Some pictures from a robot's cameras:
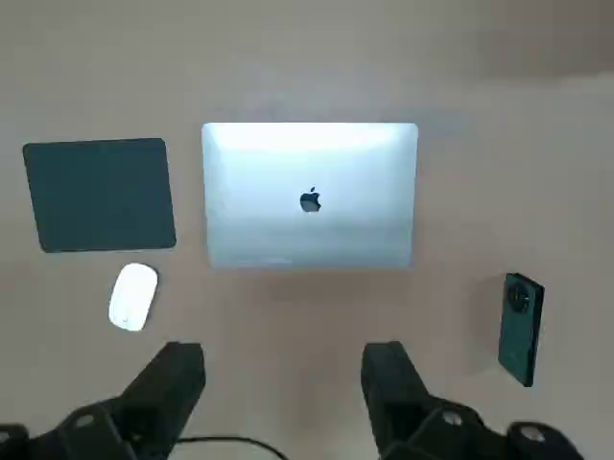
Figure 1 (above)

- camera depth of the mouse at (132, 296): 568 mm
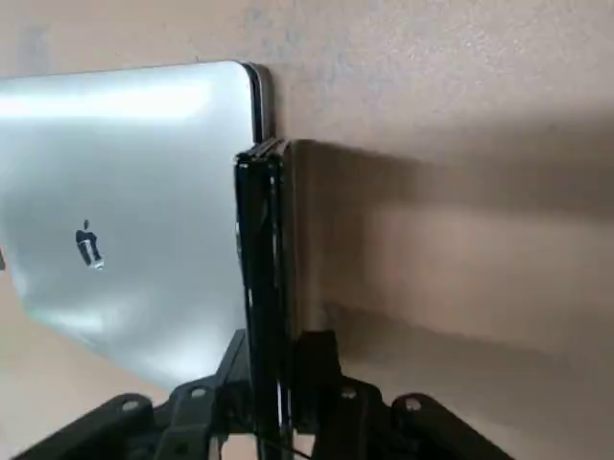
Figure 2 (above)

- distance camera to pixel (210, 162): 173 mm
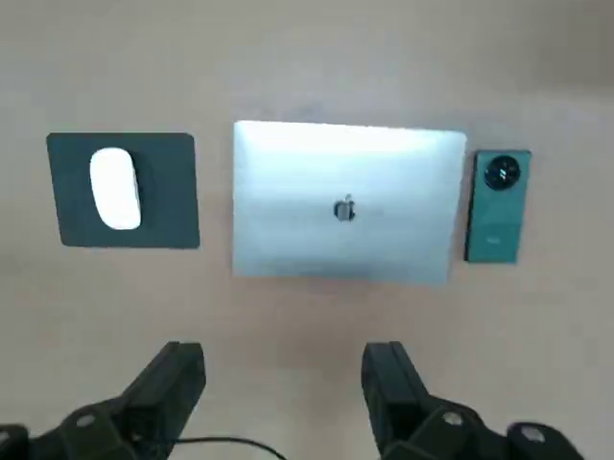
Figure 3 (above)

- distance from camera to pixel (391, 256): 524 mm
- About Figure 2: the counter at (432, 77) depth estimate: 126 mm
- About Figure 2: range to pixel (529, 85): 113 mm
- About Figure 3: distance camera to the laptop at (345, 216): 511 mm
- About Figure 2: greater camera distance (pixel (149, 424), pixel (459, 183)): pixel (459, 183)
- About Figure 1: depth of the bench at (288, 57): 512 mm
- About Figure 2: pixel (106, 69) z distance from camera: 208 mm
